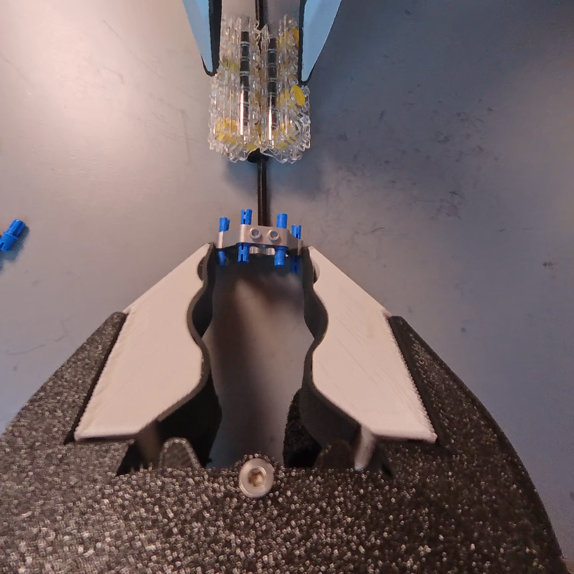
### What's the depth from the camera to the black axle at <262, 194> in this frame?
approx. 6.2 inches

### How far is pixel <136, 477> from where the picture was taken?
approx. 2.0 inches

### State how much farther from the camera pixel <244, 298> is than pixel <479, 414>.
approx. 3.2 inches

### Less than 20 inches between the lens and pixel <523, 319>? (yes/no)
yes

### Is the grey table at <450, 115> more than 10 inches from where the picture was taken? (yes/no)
no

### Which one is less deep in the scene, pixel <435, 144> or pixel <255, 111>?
pixel <255, 111>

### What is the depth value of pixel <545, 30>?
approx. 8.6 inches

